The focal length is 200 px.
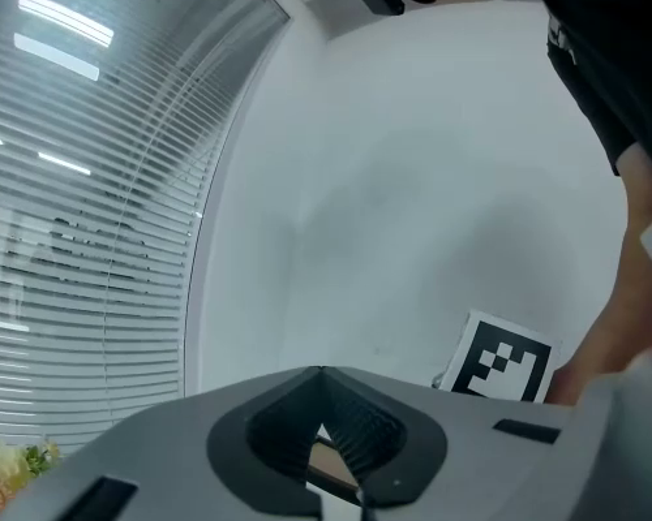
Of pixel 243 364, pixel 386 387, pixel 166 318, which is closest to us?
pixel 386 387

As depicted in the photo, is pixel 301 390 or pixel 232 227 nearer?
pixel 301 390

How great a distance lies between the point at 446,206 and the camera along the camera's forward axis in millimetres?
432

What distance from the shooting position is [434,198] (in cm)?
45.1

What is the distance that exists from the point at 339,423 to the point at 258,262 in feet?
1.647

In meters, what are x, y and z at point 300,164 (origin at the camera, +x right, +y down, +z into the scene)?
(-0.096, -0.364, 0.704)

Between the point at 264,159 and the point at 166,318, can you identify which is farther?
the point at 264,159

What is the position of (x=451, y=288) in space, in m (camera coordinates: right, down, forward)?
(0.281, 0.061, 0.392)

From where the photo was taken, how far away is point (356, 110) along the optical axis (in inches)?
25.86

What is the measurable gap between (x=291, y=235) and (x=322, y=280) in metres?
0.196

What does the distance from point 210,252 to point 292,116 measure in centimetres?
61.2

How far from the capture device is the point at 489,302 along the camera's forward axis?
342 mm

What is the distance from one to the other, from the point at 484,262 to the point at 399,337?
0.260 metres

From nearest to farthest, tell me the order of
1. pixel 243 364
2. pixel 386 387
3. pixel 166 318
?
pixel 386 387 < pixel 166 318 < pixel 243 364

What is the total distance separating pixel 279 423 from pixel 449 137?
26.54 inches

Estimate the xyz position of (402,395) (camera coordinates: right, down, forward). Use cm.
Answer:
(3.1, 5.5, 6.7)

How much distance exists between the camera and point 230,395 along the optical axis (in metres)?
0.066

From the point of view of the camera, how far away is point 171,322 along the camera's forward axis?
33.4 cm

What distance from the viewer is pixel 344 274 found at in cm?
54.4

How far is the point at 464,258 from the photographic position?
0.389 metres

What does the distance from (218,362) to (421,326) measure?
487mm

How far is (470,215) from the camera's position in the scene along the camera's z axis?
0.398 meters
